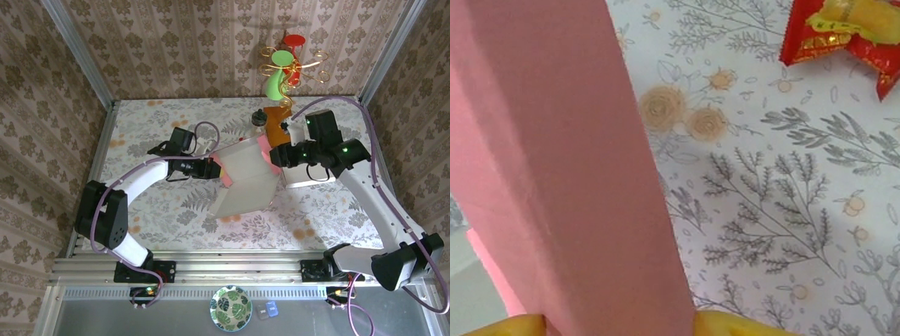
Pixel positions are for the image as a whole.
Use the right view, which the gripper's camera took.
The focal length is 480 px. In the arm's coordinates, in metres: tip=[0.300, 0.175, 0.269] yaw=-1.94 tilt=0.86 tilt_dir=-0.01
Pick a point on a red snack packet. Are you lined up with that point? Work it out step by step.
Red snack packet: at (848, 21)
Spot straight below the gripper: (619, 334)
Offset right in the image: about 0.084 m
Offset up in the image: about 0.193 m
Image right, in the arm's axes = (cos(yaw), sin(yaw)) = (cos(-1.94), sin(-1.94)) = (-0.361, -0.933)
Image up, in the arm's axes = (-sin(yaw), cos(yaw)) = (0.933, -0.361)
Move = offset right * image right + offset up * image up = 0.084 * (-0.361, -0.933) + 0.193 * (0.933, -0.361) = (0.150, -0.148) m
Goal = tip + move = (0.300, 0.175) + (0.150, -0.148) = (0.450, 0.027) m
Distance to move = sqrt(0.150^2 + (-0.148)^2) = 0.211 m
Lined up (within 0.02 m)? 0.211 >= 0.02, so no
